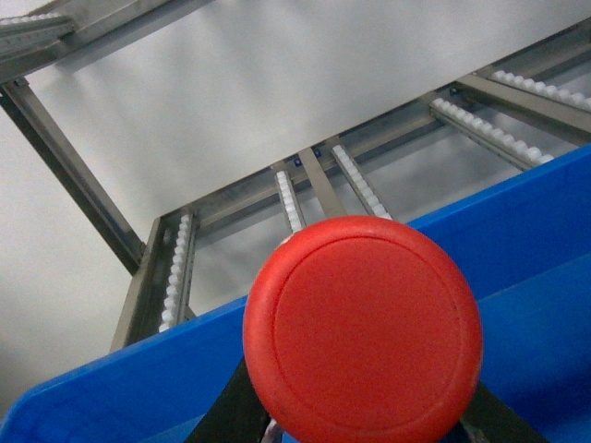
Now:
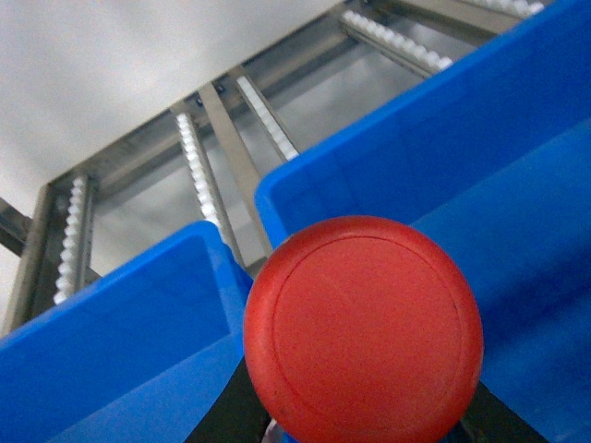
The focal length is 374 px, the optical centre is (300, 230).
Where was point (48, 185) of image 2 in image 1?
[160, 218]
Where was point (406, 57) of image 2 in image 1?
[494, 143]
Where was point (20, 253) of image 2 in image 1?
[134, 272]
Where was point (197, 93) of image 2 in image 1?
[296, 156]
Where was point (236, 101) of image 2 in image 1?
[329, 164]
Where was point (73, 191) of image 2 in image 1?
[180, 226]
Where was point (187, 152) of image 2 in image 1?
[286, 204]
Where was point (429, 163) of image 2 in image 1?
[526, 238]
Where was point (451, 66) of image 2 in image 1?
[551, 160]
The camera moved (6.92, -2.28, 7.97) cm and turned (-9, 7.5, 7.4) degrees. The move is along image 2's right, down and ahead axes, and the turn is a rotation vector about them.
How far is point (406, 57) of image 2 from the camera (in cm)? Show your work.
Same point in image 1: (494, 143)
Lens distortion: small
With the camera's turn undone = (494, 143) rotated by (9, -7.5, -7.4) degrees = (428, 63)
Disparity in x = 428 - 406 = 22 px
Pixels from centre = 428 - 300 = 128 px
Depth = (focal length × move right - pixels from centre × move ahead) / disparity = (374 × 6.92 - 128 × 7.97) / 22 = (2588.08 - 1020.16) / 22 = 1567.92 / 22 = 71.3 cm
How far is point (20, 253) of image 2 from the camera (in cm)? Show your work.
Same point in image 1: (134, 272)
Lens distortion: small
With the camera's turn undone = (134, 272) rotated by (9, -7.5, -7.4) degrees = (77, 240)
Disparity in x = 77 - 20 = 57 px
Pixels from centre = 77 - 300 = -223 px
Depth = (focal length × move right - pixels from centre × move ahead) / disparity = (374 × 6.92 - (-223) × 7.97) / 57 = (2588.08 - (-1777.31)) / 57 = 4365.39 / 57 = 76.6 cm
